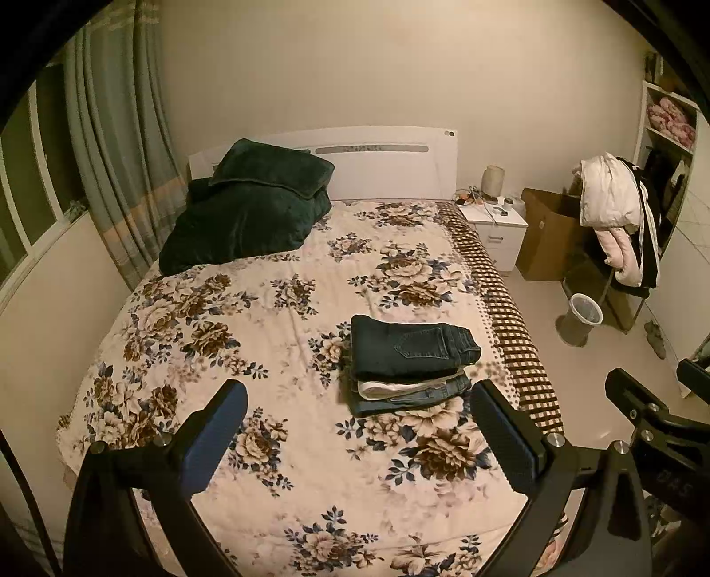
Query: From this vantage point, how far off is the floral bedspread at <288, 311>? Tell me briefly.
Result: Its depth is about 0.93 m.
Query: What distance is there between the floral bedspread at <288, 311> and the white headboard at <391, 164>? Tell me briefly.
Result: Approximately 1.13 m.
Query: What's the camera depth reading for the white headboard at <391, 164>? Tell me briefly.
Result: It's 1.51 m away.
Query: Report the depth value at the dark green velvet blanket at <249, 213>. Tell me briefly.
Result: The dark green velvet blanket at <249, 213> sits about 1.15 m away.
